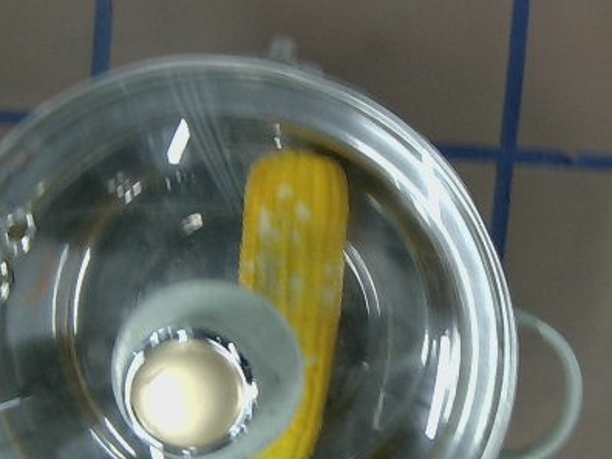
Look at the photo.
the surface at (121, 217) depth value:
376 mm
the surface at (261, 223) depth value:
340 mm
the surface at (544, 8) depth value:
410 mm
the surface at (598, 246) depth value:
411 mm
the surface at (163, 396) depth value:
239 mm
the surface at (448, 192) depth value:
292 mm
